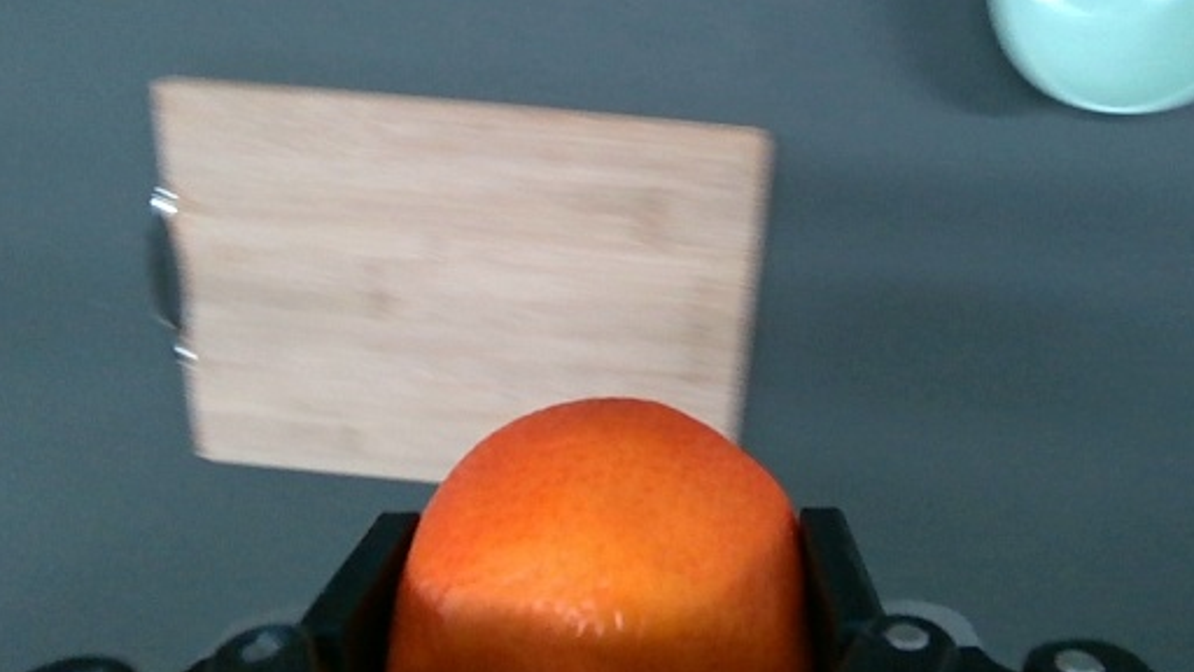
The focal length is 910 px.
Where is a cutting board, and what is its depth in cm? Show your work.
Position in the image: (416, 271)
Edge pixels: (177, 268), (751, 316)
Span in pixels = √((751 − 177)² + (316 − 268)²) = 576 px
Real span ≈ 33.3 cm
Distance from the camera = focal length × real span ÷ span in pixels = 910 × 33.3 ÷ 576 = 52.6 cm
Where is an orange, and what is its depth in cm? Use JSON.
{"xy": [598, 614], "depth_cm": 11.8}
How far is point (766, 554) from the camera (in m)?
0.131
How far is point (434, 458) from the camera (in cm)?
55.9
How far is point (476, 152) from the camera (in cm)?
49.0
